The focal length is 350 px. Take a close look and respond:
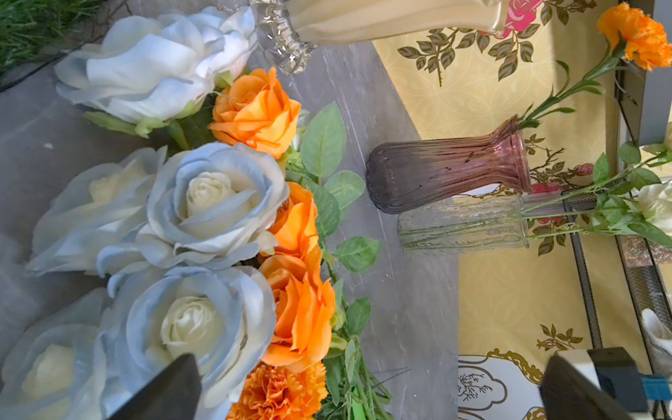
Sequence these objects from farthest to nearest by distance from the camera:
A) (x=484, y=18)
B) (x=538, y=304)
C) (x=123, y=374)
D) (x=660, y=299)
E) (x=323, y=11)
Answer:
(x=538, y=304) → (x=660, y=299) → (x=323, y=11) → (x=484, y=18) → (x=123, y=374)

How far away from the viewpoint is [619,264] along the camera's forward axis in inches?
29.06

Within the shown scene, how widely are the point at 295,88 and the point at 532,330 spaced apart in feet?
2.443

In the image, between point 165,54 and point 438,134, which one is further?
point 438,134

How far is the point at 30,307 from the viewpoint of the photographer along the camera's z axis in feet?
0.628

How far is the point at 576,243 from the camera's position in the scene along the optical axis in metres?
0.783

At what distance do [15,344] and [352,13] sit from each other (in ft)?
1.002

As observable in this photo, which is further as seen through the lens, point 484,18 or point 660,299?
point 660,299

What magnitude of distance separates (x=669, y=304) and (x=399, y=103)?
612mm

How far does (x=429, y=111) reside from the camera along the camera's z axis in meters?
0.753

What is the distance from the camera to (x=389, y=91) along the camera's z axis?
645 millimetres

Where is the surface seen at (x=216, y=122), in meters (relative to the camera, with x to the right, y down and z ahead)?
(-0.083, -0.059, 0.250)

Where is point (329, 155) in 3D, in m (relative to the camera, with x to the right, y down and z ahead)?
(-0.004, -0.047, 0.310)

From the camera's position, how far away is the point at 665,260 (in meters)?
0.633

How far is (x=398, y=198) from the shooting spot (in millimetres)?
511

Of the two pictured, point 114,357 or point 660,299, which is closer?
point 114,357

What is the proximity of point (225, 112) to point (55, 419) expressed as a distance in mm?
169

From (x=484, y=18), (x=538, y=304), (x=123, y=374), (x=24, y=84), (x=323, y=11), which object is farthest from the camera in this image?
(x=538, y=304)

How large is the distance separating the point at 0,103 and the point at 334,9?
24.2 centimetres

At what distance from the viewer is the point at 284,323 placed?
0.233 meters

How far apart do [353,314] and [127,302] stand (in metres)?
0.220

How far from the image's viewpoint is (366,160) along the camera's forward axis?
0.527 meters

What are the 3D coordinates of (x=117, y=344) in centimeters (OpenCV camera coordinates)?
(-9.5, 5.4, 16.8)
